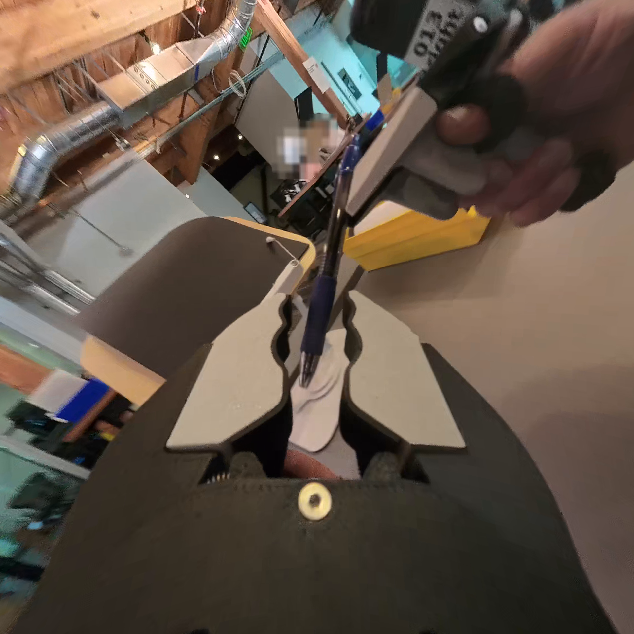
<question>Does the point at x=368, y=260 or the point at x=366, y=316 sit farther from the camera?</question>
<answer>point at x=368, y=260</answer>
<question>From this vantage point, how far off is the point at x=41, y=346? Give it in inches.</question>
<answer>119.9</answer>
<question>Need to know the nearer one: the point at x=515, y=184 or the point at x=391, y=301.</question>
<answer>point at x=515, y=184</answer>
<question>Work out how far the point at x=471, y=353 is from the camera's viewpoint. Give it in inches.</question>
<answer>11.5</answer>
